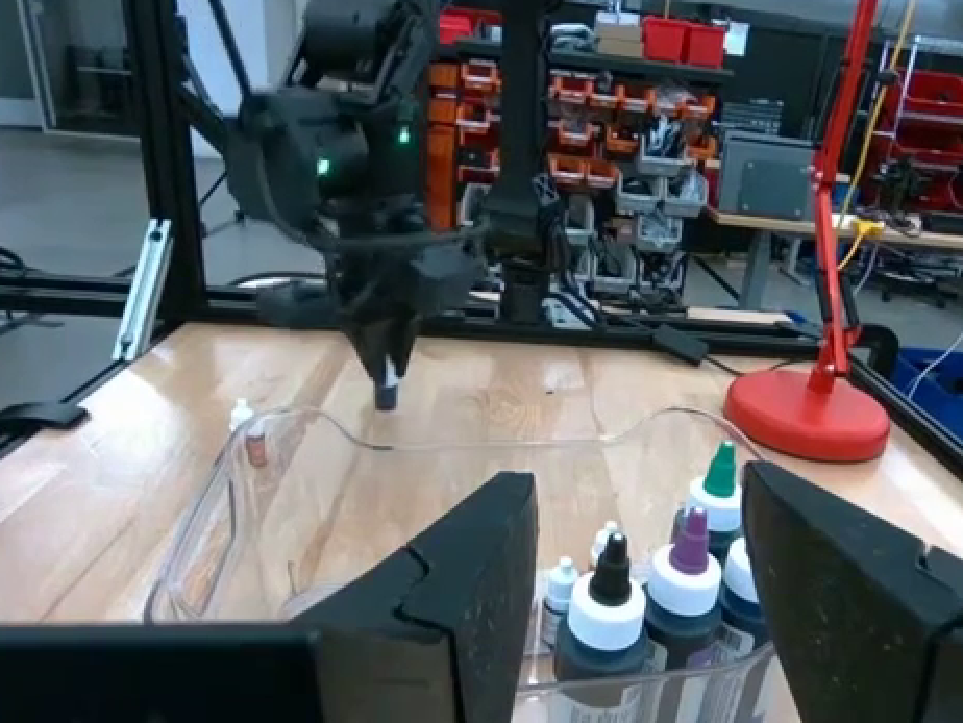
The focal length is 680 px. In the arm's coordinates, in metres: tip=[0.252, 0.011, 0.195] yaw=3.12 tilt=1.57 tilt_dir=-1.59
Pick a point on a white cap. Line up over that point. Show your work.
White cap: pixel (603, 626)
Going straight down, the gripper lands: below the picture
Offset right in the picture ≈ 0.007 m
Offset up in the picture ≈ 0.095 m
Picture right, in the arm's axes = (cos(yaw), sin(yaw)) = (cos(3.12), sin(3.12)) = (-1.000, 0.022)
Picture up, in the arm's axes = (-sin(yaw), cos(yaw)) = (-0.022, -1.000)
Move = offset right · picture right + offset up · picture up = 0.007 · (-1.000, 0.022) + 0.095 · (-0.022, -1.000) = (-0.009, -0.095) m
New position = tip + move = (0.252, 0.011) + (-0.009, -0.095) = (0.243, -0.084) m
Length of the move = √((-0.009)² + (-0.095)²) = 0.095 m
Lined up to begin with (within 0.02 m)? 0.095 ≥ 0.02, so no
